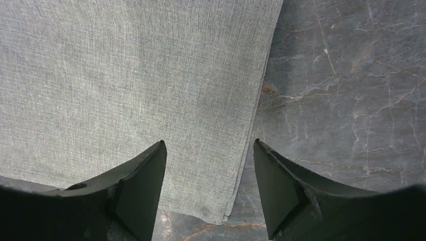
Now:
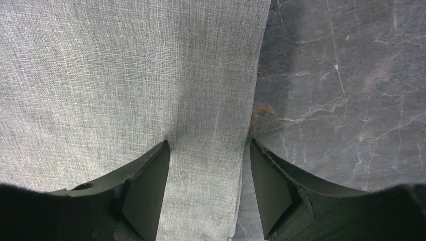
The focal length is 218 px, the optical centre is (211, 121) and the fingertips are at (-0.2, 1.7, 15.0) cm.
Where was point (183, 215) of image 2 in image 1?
[189, 184]
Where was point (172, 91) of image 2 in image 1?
[198, 68]
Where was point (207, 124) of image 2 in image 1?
[222, 98]
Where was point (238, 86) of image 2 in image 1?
[250, 71]
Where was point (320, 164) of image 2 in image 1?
[320, 140]
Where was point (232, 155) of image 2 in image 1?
[239, 130]
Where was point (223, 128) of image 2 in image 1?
[234, 104]
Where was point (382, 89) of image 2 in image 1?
[368, 70]
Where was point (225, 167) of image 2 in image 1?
[232, 141]
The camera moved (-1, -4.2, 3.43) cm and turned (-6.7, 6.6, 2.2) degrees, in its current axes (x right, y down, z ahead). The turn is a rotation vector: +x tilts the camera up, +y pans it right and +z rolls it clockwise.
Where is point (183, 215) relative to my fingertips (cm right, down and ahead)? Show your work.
Match in image 1: (189, 184)
Lens distortion: small
With the camera's turn undone = (189, 184) rotated by (6.7, -6.6, -2.2) degrees = (166, 159)
Parallax in y = 159 - 215 = -56 px
Pixels from centre = 159 - 121 = 38 px
Depth = (focal length * move down - pixels from centre * move ahead) / parallax = (218 * (-4.2) - 38 * 3.43) / (-56) = (-915.6 - 130.34) / (-56) = -1045.94 / (-56) = 18.7 cm
Right of the camera = (x - centre x) * depth / focal length = (183 - 211) * 18.7 / 218 = -2.4 cm
Down from the camera = (y - centre y) * depth / focal length = (215 - 121) * 18.7 / 218 = 8.1 cm
Offset = (right, down, depth) - fingertips = (-2.4, 8.1, 18.7) - (-0.2, 1.7, 15.0) = (-2.2, 6.4, 3.7) cm
Between the fingers? no
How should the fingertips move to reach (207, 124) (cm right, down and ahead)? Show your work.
Match in image 1: (222, 98)
Lens distortion: small
With the camera's turn undone = (222, 98) rotated by (6.7, -6.6, -2.2) degrees = (195, 72)
Parallax in y = 72 - 124 = -52 px
Pixels from centre = 72 - 121 = -49 px
Depth = (focal length * move down - pixels from centre * move ahead) / parallax = (218 * (-4.2) - (-49) * 3.43) / (-52) = (-915.6 - (-168.07)) / (-52) = -747.53 / (-52) = 14.4 cm
Right of the camera = (x - centre x) * depth / focal length = (207 - 211) * 14.4 / 218 = -0.3 cm
Down from the camera = (y - centre y) * depth / focal length = (124 - 121) * 14.4 / 218 = 0.2 cm
Offset = (right, down, depth) - fingertips = (-0.3, 0.2, 14.4) - (-0.2, 1.7, 15.0) = (-0.1, -1.5, -0.6) cm
Between the fingers? maybe
